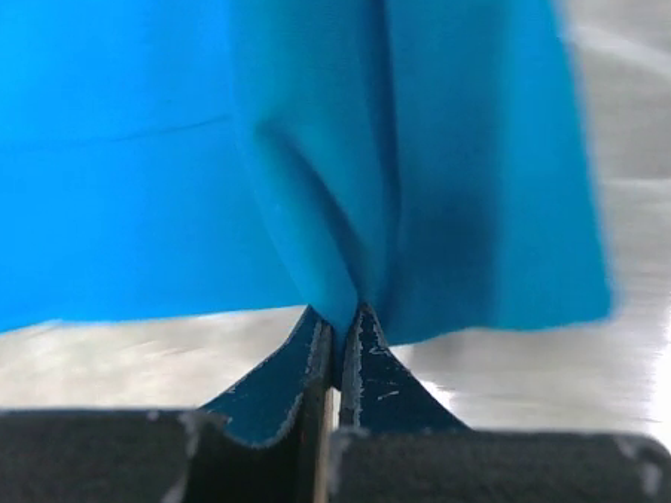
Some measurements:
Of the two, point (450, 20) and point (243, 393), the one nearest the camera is point (243, 393).
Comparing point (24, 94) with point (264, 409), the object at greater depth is point (24, 94).
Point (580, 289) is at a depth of 184mm.
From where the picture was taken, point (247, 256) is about 220mm away.
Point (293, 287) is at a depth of 216mm.
